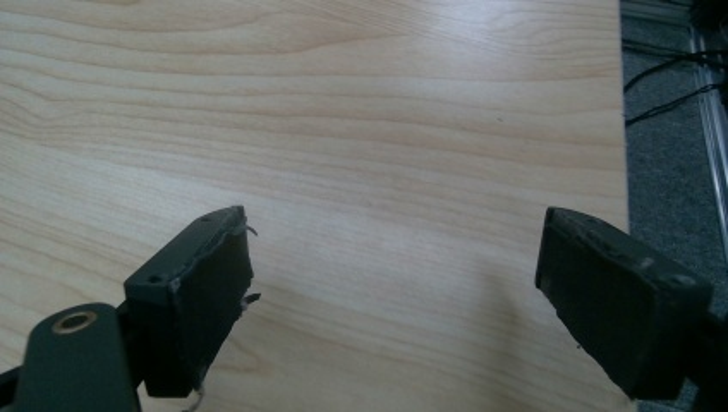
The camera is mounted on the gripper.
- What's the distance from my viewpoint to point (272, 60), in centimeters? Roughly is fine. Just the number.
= 15
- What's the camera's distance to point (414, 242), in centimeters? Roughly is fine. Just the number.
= 12
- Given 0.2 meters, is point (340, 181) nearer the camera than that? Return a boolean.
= True
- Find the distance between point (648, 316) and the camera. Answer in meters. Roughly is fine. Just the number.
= 0.06
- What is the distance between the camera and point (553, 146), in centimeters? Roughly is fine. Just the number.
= 13
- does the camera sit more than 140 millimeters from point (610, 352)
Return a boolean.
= False
